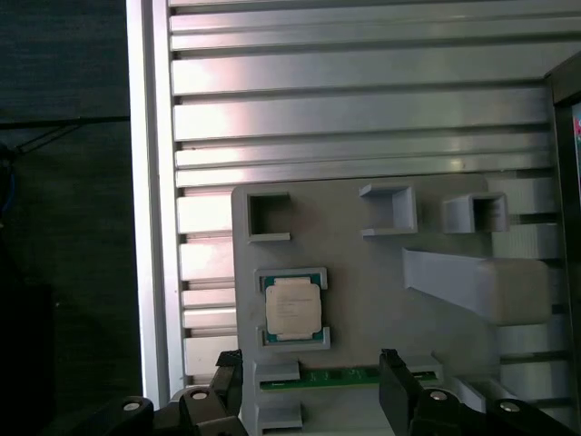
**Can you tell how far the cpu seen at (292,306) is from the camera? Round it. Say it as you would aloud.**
twenty-eight centimetres

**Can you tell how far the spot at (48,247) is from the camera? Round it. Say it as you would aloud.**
one hundred fifteen centimetres

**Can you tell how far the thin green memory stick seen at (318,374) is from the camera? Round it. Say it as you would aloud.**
twenty-nine centimetres

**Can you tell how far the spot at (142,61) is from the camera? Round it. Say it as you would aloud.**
thirty-one centimetres

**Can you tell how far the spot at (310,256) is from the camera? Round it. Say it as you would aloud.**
thirty centimetres

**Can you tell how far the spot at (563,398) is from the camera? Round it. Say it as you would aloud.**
thirty centimetres

